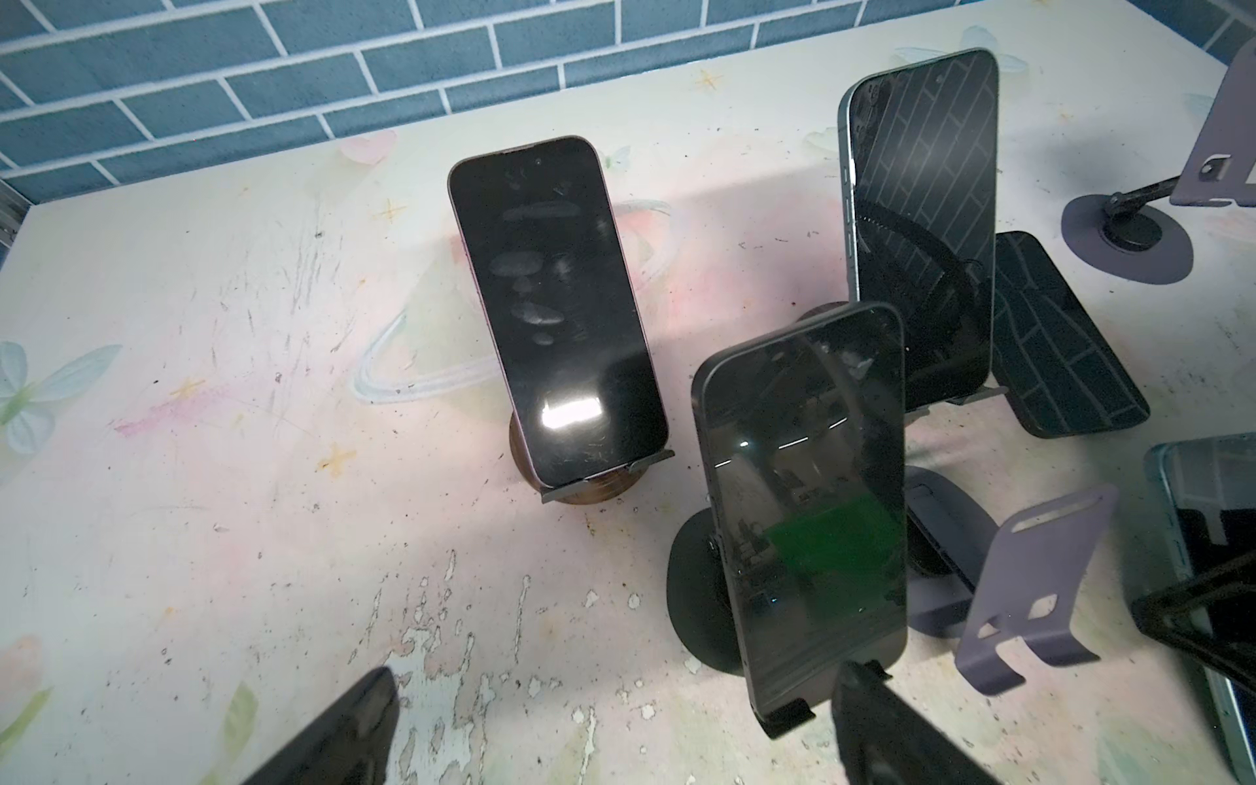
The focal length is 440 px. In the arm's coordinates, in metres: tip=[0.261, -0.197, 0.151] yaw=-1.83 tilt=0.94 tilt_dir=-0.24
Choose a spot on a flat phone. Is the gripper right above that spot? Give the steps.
Flat phone: at (1061, 347)
Spot straight below the gripper: (613, 678)
Offset right in the picture ≈ 0.290 m
Offset up in the picture ≈ 0.174 m
Picture right, in the arm's axes = (cos(yaw), sin(yaw)) = (cos(-1.83), sin(-1.83)) = (-0.256, -0.967)
Picture up, in the arm's axes = (-sin(yaw), cos(yaw)) = (0.967, -0.256)
Move = offset right × picture right + offset up × picture up = 0.290 × (-0.256, -0.967) + 0.174 × (0.967, -0.256) = (0.094, -0.325) m
Goal = tip + move = (0.261, -0.197) + (0.094, -0.325) = (0.355, -0.522) m
Length of the move = √(0.094² + (-0.325)²) = 0.338 m
Lined up (within 0.02 m)? 0.338 ≥ 0.02, so no
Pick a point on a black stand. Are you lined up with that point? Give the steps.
Black stand: at (699, 591)
Spot straight below the gripper: (613, 678)
Offset right in the picture ≈ 0.047 m
Offset up in the picture ≈ 0.038 m
Picture right, in the arm's axes = (cos(yaw), sin(yaw)) = (cos(-1.83), sin(-1.83)) = (-0.256, -0.967)
Picture up, in the arm's axes = (-sin(yaw), cos(yaw)) = (0.967, -0.256)
Move = offset right × picture right + offset up × picture up = 0.047 × (-0.256, -0.967) + 0.038 × (0.967, -0.256) = (0.025, -0.055) m
Goal = tip + move = (0.261, -0.197) + (0.025, -0.055) = (0.286, -0.252) m
Length of the move = √(0.025² + (-0.055)²) = 0.060 m
Lined up (within 0.02 m)? 0.060 ≥ 0.02, so no
